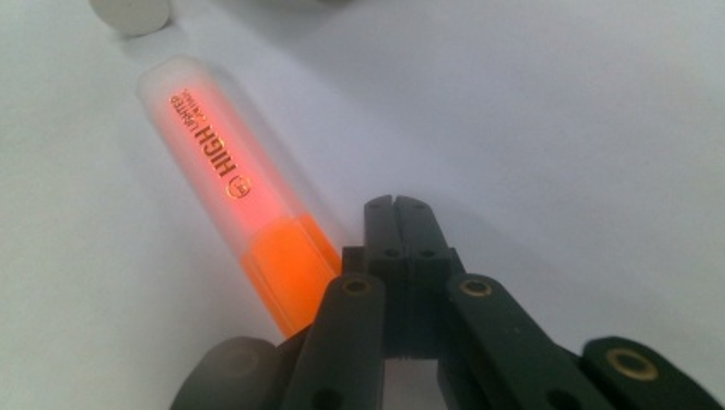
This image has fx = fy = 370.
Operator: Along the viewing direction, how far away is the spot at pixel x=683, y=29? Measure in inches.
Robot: 5.3 in
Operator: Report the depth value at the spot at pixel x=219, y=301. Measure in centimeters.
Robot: 11.2 cm
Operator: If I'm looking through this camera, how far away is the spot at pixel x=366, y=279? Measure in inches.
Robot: 2.7 in
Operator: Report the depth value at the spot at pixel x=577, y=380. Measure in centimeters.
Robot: 4.7 cm
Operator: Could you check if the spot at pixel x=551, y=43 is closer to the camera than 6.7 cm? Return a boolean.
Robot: False
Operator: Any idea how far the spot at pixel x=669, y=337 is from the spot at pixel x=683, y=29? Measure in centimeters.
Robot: 11.1 cm
